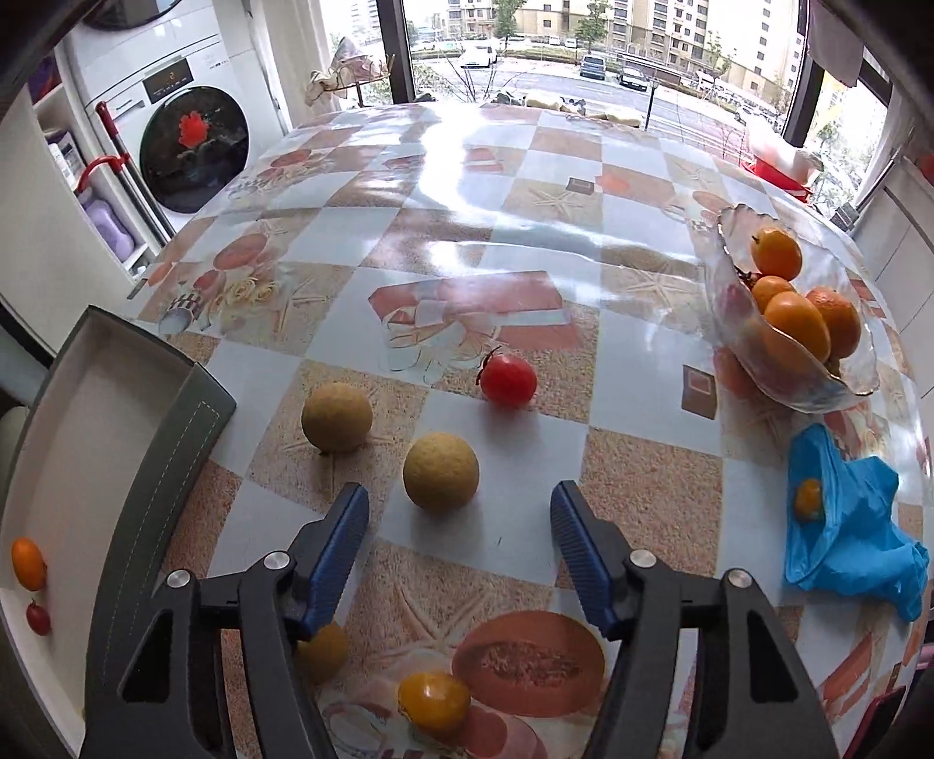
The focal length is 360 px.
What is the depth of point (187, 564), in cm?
11.6
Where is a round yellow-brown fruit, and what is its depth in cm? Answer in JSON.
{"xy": [335, 414], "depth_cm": 12.3}
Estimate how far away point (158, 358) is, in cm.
14.6
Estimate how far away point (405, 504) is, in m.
0.128
